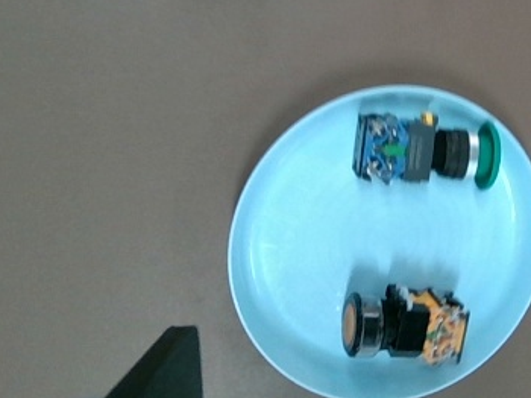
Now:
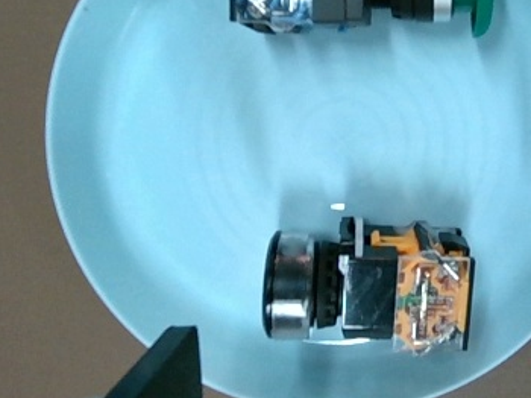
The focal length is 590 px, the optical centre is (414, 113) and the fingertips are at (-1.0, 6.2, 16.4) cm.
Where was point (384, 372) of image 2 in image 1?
[404, 378]
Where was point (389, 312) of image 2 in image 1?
[421, 342]
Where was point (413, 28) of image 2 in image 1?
[443, 179]
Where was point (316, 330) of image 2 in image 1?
[380, 352]
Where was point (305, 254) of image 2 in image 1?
[377, 307]
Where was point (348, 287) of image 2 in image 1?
[402, 327]
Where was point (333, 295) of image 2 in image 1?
[393, 332]
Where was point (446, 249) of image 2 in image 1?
[450, 305]
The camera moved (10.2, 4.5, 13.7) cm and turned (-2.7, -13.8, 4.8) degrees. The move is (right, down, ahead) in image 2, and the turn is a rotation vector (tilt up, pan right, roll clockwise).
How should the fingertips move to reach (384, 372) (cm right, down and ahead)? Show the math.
Match in image 1: (404, 378)
Lens distortion: small
Corrected for the turn = (404, 378) rotated by (2.7, 13.8, -4.8) degrees = (569, 346)
Disparity in x = 569 - 384 = 185 px
Pixels from centre = 569 - 414 = 155 px
Depth = (focal length × move right - pixels from centre × move ahead) / disparity = (590 × 10.2 - 155 × 13.7) / 185 = (6018 - 2123.5) / 185 = 3894.5 / 185 = 21.1 cm
Right of the camera = (x - centre x) × depth / focal length = (384 - 414) × 21.1 / 590 = -1.1 cm
Down from the camera = (y - centre y) × depth / focal length = (372 - 113) × 21.1 / 590 = 9.3 cm
Offset = (right, down, depth) - fingertips = (-1.1, 9.3, 21.1) - (-1.0, 6.2, 16.4) = (-0.1, 3.1, 4.7) cm
Between the fingers? no
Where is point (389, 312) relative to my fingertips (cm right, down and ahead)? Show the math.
Match in image 1: (421, 342)
Lens distortion: small
Corrected for the turn = (421, 342) rotated by (2.7, 13.8, -4.8) degrees = (584, 311)
Disparity in x = 584 - 389 = 195 px
Pixels from centre = 584 - 414 = 170 px
Depth = (focal length × move right - pixels from centre × move ahead) / disparity = (590 × 10.2 - 170 × 13.7) / 195 = (6018 - 2329) / 195 = 3689 / 195 = 18.9 cm
Right of the camera = (x - centre x) × depth / focal length = (389 - 414) × 18.9 / 590 = -0.8 cm
Down from the camera = (y - centre y) × depth / focal length = (312 - 113) × 18.9 / 590 = 6.4 cm
Offset = (right, down, depth) - fingertips = (-0.8, 6.4, 18.9) - (-1.0, 6.2, 16.4) = (0.2, 0.2, 2.5) cm
Between the fingers? no
